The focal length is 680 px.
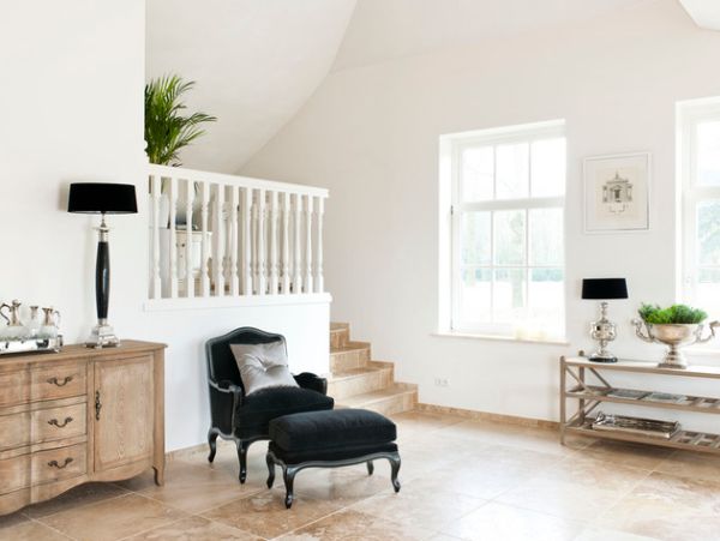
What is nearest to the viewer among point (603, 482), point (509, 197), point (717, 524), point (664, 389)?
point (717, 524)

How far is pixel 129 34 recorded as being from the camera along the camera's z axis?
4488 mm

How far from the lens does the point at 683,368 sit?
475cm

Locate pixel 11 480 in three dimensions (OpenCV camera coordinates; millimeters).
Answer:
(-1763, 1062, 3451)

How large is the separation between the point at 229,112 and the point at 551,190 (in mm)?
3224

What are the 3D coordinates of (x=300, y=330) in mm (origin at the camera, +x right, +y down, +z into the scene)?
(-510, 515, 5863)

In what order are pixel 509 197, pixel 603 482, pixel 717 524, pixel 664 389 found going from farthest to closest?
pixel 509 197, pixel 664 389, pixel 603 482, pixel 717 524

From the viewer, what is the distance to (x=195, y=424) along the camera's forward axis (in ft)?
16.2

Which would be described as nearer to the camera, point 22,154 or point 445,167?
point 22,154

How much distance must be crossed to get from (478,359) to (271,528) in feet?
10.0

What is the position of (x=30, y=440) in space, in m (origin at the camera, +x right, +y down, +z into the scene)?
(-1.70, 0.88, 3.53)

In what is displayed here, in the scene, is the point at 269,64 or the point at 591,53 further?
the point at 269,64

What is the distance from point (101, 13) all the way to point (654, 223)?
4201 millimetres

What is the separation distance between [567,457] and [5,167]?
4.12 metres

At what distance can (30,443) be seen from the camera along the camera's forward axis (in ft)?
11.6

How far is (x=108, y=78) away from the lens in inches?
173

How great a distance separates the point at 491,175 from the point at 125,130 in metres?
3.27

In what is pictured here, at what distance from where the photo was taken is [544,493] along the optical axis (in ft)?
13.4

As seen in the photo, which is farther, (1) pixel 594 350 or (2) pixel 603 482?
(1) pixel 594 350

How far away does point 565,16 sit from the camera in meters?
5.59

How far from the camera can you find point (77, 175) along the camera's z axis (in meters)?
4.23

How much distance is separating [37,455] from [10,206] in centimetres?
142

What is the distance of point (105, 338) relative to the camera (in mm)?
4043
